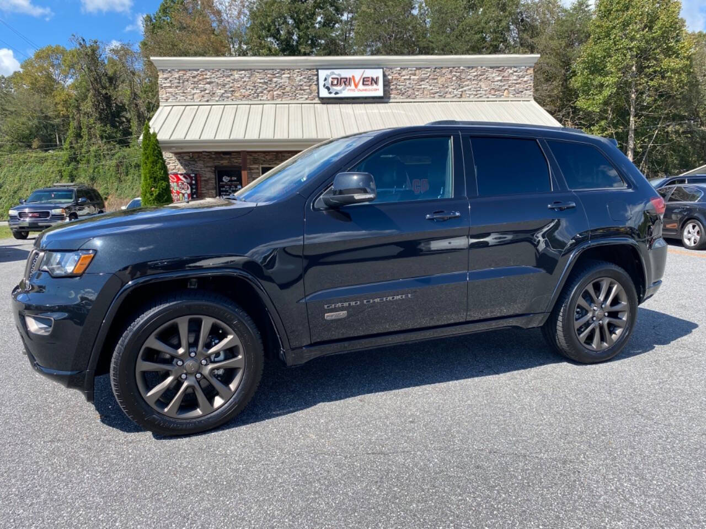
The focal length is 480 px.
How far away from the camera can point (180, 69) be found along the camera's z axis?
60.3 feet

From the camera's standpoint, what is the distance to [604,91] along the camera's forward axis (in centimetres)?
2712

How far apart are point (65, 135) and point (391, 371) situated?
4883 cm

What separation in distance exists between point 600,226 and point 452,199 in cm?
137

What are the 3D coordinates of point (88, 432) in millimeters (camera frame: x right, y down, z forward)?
(-1681, 1068, 3049)

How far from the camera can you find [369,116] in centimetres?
1788

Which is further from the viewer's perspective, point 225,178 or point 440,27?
point 440,27

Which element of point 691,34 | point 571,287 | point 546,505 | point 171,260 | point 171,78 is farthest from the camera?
point 691,34

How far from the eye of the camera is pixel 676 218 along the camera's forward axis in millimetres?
11375

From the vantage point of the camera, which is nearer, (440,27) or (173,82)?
(173,82)

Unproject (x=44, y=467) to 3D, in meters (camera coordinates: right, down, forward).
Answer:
(-1.72, 1.13, 2.67)

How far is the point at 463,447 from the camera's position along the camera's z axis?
280 cm

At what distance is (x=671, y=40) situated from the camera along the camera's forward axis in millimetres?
25938

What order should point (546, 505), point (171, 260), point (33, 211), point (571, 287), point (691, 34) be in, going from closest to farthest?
point (546, 505), point (171, 260), point (571, 287), point (33, 211), point (691, 34)

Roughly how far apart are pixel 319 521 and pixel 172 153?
1861 centimetres

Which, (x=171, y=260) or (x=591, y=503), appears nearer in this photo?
(x=591, y=503)

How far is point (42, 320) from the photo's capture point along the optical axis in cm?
274

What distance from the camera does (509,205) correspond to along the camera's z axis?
11.9 feet

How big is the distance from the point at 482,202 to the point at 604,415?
1.66 meters

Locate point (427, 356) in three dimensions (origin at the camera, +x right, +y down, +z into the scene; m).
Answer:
(0.66, 0.82, 4.24)

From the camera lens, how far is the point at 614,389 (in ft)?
11.6

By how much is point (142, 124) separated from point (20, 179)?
9.58 metres

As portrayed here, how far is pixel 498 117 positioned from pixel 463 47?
20482 millimetres
